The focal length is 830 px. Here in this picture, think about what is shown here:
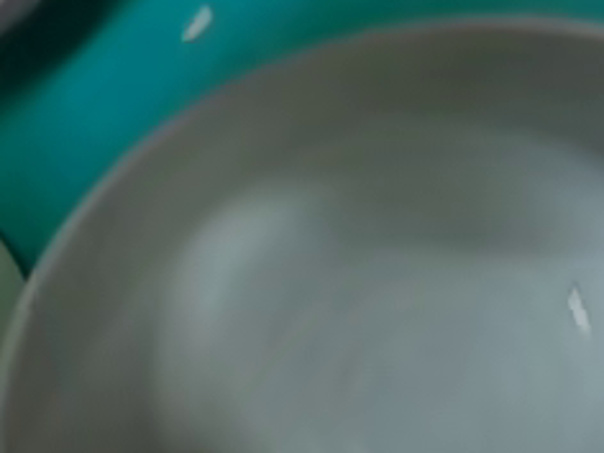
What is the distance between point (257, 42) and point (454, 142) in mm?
36

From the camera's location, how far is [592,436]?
0.473ft

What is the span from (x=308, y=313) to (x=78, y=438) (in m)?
0.046

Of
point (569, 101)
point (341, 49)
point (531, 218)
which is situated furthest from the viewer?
point (531, 218)

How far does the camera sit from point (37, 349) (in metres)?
0.102

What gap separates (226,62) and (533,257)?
0.196 feet

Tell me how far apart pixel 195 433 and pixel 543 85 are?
3.17 inches

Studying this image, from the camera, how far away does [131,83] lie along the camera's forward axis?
14.4cm

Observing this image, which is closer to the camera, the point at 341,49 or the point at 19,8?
the point at 341,49

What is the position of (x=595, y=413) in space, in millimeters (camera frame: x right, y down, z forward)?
(48, 31, 144)

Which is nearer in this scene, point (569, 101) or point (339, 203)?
point (569, 101)

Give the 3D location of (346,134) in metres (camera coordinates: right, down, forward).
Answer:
(0.007, -0.014, 0.135)

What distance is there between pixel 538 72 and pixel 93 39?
75mm

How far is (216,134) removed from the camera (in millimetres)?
106

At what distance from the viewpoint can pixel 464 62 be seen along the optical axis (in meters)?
0.109

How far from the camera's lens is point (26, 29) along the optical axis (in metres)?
0.143

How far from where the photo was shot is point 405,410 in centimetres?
14.7

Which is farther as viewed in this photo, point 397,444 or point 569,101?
point 397,444

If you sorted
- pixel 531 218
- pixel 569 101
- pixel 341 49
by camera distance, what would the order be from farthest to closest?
1. pixel 531 218
2. pixel 569 101
3. pixel 341 49

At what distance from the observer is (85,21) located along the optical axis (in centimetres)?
14.2

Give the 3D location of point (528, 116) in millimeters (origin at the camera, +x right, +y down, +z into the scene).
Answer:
(33, -16, 128)

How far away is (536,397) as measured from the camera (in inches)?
5.68

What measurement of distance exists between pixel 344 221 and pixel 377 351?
0.023 meters
